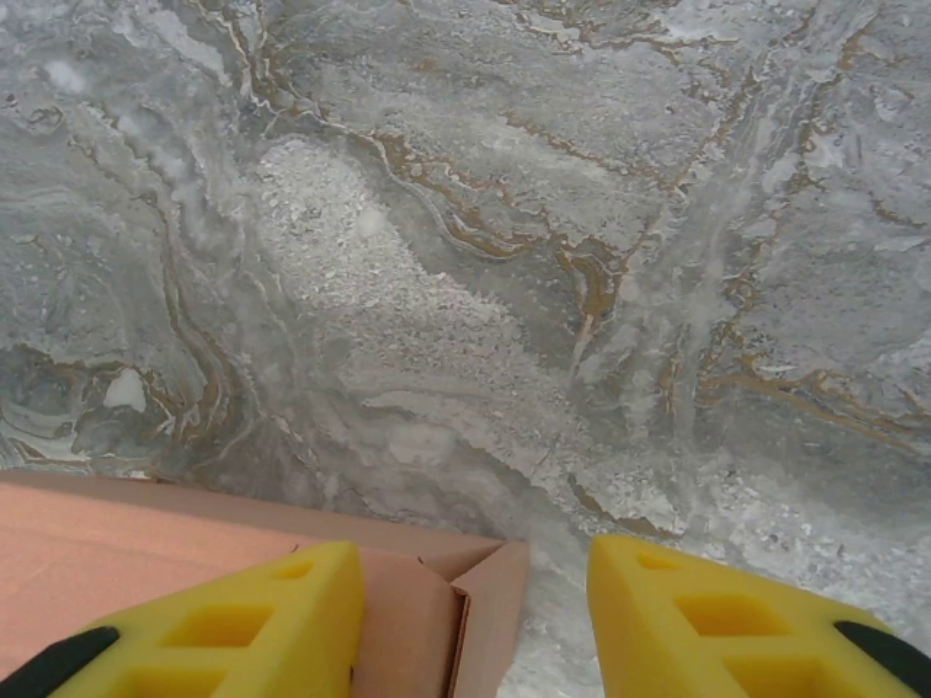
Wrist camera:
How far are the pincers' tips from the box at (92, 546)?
7.6 centimeters

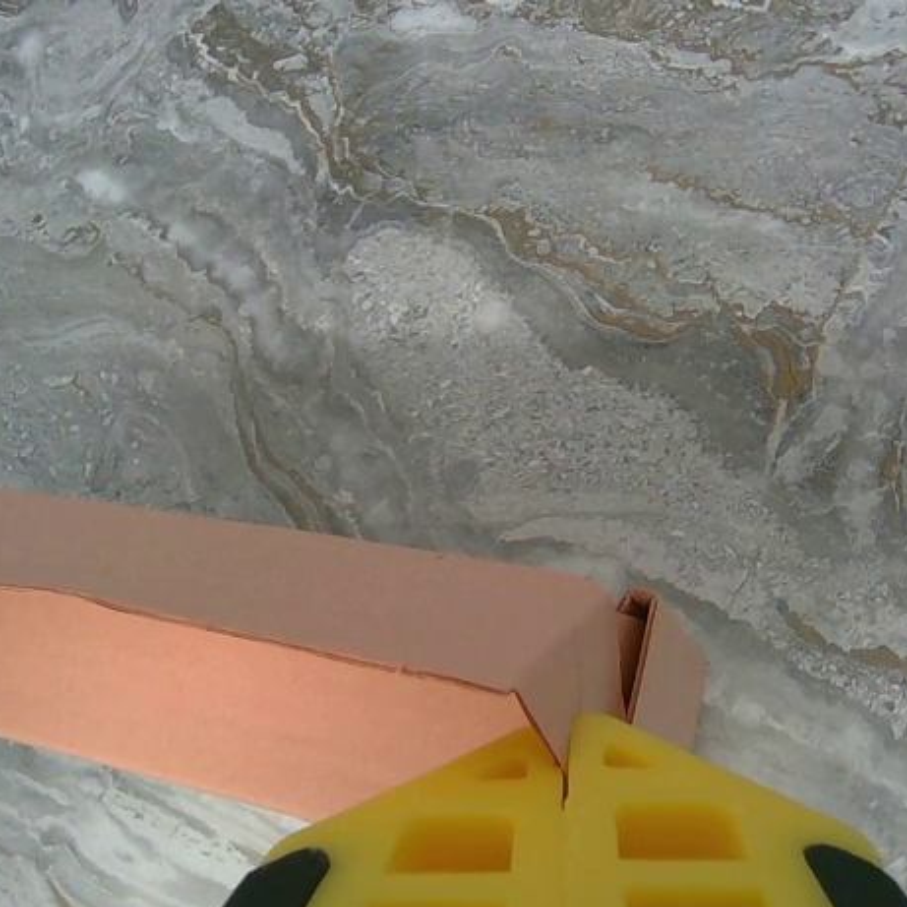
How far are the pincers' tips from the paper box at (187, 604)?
5.9 centimeters

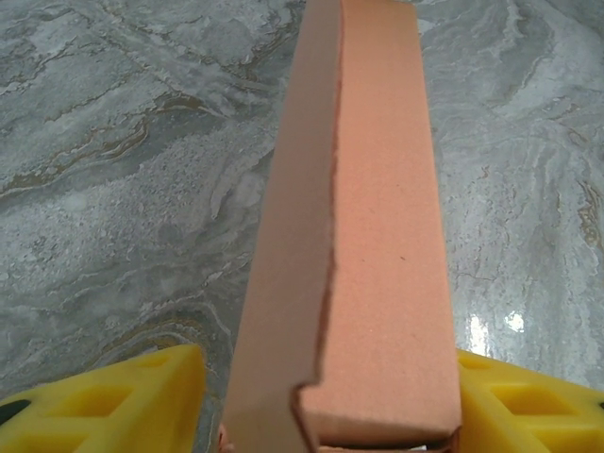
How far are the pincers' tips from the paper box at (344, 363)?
3.2 centimeters

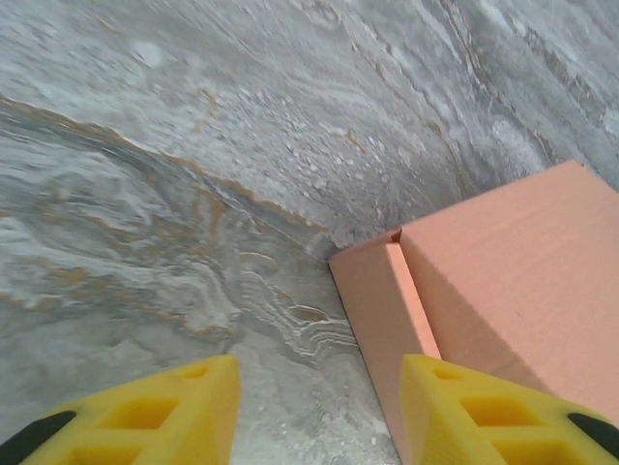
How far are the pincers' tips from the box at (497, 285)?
6.7 centimeters

